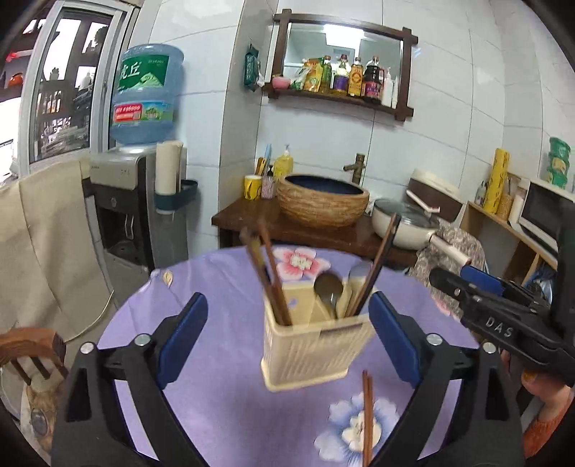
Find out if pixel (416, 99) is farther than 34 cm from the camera yes
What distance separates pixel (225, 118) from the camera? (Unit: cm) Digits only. 72.7
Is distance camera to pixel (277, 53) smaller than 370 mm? no
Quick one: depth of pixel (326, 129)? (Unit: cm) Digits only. 101.6
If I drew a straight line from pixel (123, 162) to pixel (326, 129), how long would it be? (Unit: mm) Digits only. 912
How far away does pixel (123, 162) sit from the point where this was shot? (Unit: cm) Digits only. 53.1
